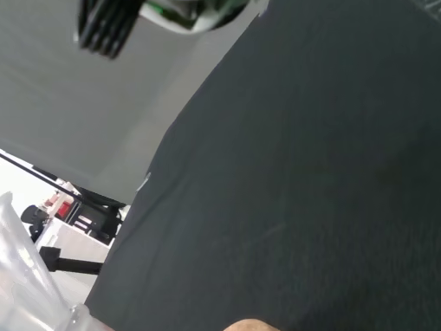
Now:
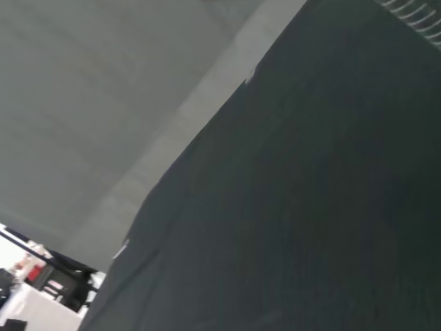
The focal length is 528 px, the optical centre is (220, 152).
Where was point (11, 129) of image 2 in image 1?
[32, 70]
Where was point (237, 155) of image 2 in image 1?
[249, 89]
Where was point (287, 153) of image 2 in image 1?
[293, 85]
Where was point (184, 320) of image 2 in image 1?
[201, 239]
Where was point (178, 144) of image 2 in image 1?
[196, 80]
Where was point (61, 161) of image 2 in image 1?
[82, 100]
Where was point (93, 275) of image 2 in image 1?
[120, 210]
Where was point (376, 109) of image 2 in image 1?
[374, 40]
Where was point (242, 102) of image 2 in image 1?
[255, 36]
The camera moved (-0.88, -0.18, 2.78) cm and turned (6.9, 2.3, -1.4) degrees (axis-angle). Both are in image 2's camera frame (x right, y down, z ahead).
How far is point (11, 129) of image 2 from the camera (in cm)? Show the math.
Same point in image 1: (32, 70)
Lens distortion: small
Corrected for the turn = (32, 70) rotated by (-6.9, -2.3, 1.4) degrees = (11, 129)
Shift in x = 11 − 11 = 0 px, too small to triangulate
Depth by eye ≈ 200.1 cm
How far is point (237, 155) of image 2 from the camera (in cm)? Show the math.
Same point in image 1: (249, 89)
Lens distortion: small
Corrected for the turn = (249, 89) rotated by (-6.9, -2.3, 1.4) degrees = (228, 153)
Shift in x = 228 − 237 = -9 px, too small to triangulate
Depth by eye ≈ 55.9 cm
